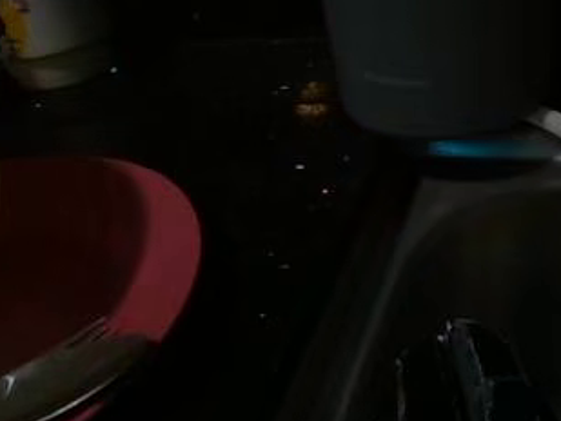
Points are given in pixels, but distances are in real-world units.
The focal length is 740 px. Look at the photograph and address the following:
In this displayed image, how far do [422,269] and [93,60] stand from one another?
27.3 centimetres

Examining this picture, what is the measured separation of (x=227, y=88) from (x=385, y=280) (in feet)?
0.591

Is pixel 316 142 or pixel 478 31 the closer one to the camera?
pixel 478 31

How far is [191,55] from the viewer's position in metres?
0.498

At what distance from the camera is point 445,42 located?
1.031ft

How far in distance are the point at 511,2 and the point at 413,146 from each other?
88 millimetres

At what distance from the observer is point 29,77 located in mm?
488

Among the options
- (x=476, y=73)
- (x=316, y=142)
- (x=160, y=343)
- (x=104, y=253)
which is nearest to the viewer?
(x=160, y=343)

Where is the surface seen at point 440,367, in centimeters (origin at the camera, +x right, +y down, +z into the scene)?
(2.0, 1.9, 8.7)

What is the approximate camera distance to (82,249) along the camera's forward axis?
29.4 cm

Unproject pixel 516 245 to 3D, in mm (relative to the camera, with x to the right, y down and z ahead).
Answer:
(119, 17, 353)

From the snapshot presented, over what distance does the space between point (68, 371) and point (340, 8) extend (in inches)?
7.88

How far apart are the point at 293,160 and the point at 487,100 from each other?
0.096 meters

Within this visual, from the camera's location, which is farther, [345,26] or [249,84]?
[249,84]

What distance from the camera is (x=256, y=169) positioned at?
35.3 centimetres

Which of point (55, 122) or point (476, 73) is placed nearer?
point (476, 73)

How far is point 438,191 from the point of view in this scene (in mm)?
358

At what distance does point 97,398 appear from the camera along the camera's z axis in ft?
0.698

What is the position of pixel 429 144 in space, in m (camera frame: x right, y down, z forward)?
(0.076, -0.034, 0.366)

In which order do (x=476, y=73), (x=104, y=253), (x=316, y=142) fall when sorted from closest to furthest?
1. (x=104, y=253)
2. (x=476, y=73)
3. (x=316, y=142)

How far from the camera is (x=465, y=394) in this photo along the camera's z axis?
3.14 inches

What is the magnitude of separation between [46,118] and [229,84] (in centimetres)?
10.7

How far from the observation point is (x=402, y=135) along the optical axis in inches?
13.70
